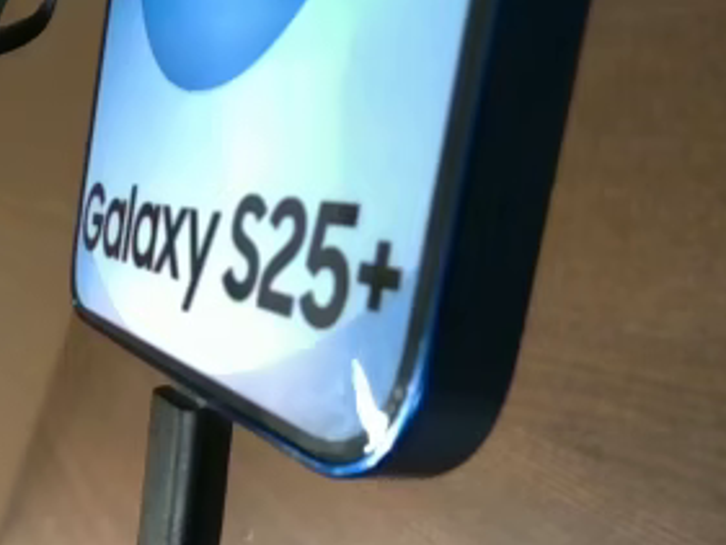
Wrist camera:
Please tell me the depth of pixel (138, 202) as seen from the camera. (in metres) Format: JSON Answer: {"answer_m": 0.093}
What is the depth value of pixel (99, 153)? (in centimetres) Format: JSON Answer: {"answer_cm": 10.6}
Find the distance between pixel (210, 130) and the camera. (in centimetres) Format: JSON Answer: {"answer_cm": 8.0}
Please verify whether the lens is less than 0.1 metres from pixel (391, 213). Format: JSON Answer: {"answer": true}
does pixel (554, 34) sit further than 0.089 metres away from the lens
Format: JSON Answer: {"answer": false}
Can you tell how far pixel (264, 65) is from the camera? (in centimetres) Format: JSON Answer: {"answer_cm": 7.4}
